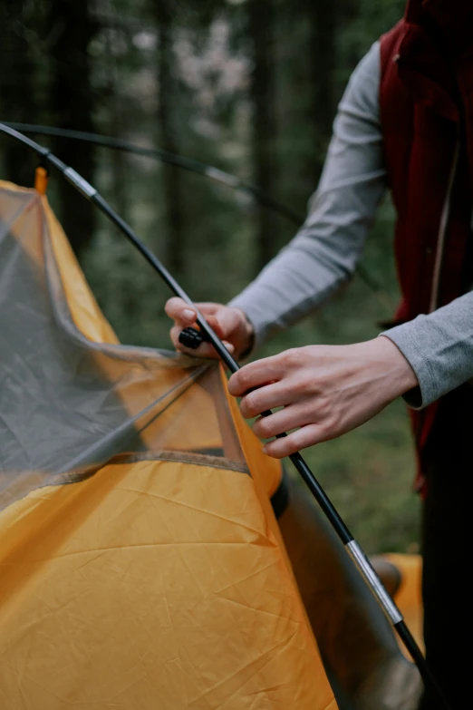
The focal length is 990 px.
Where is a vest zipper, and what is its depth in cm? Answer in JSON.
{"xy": [443, 232], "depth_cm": 119.3}
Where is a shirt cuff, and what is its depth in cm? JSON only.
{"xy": [416, 364], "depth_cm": 98.6}
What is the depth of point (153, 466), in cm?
108.6
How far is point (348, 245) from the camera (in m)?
1.382
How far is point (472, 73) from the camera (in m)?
1.086
